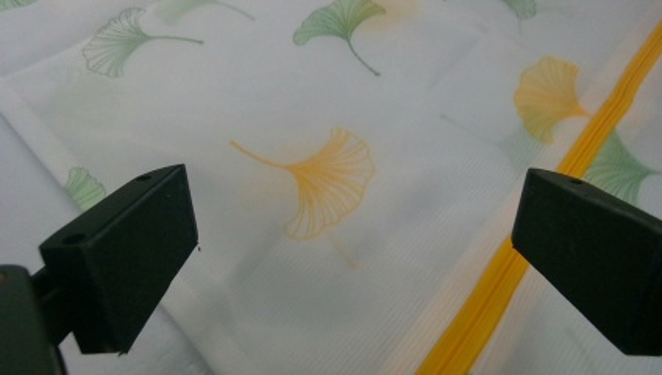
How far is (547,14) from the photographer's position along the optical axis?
0.205 metres

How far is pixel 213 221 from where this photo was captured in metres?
0.138

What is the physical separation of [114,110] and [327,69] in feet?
0.354

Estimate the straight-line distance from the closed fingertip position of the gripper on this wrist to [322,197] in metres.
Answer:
0.035

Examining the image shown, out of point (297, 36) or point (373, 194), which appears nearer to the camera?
point (373, 194)

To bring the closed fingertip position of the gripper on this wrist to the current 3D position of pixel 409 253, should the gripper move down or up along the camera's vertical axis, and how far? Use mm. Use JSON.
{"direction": "down", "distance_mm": 24}

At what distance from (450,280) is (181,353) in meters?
0.100

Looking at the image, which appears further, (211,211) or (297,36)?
(297,36)

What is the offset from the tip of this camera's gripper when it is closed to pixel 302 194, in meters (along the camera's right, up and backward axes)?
(-0.022, -0.001, -0.033)

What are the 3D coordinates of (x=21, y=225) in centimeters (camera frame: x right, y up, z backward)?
(-12.4, -1.5, -13.5)

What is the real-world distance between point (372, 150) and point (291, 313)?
3.10 inches

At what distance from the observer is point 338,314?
122 millimetres

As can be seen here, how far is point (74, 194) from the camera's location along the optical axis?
5.59 inches

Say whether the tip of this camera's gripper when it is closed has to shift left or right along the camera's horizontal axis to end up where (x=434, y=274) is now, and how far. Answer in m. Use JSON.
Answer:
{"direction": "right", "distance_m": 0.030}

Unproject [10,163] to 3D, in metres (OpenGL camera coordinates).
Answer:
(-0.141, 0.011, -0.148)

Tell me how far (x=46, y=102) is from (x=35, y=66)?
2.9 centimetres

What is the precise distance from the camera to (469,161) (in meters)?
0.155

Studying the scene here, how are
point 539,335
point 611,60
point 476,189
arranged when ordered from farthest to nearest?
point 611,60 > point 476,189 > point 539,335

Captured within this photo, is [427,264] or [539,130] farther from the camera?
[539,130]

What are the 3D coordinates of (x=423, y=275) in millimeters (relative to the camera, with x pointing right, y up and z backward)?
(35, -34, -129)

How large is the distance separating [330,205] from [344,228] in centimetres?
1.2

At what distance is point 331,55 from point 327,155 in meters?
0.066

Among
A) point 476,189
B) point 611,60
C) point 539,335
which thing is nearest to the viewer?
point 539,335

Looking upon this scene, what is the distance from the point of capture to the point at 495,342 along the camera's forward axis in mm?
119

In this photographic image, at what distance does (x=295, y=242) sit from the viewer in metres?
0.134

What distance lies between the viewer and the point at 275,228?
0.449ft

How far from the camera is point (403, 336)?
0.119 metres
